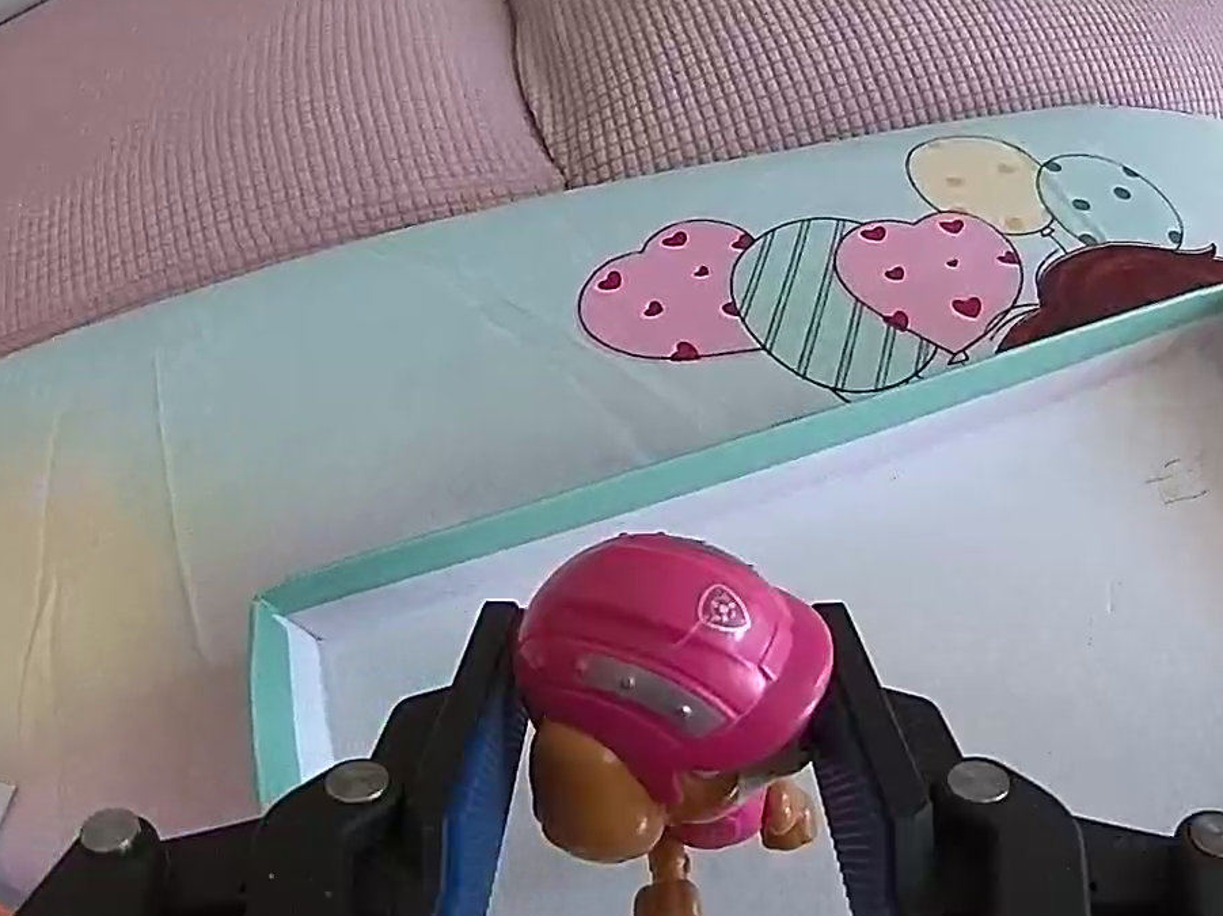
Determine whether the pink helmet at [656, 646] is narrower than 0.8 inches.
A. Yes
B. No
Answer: B.
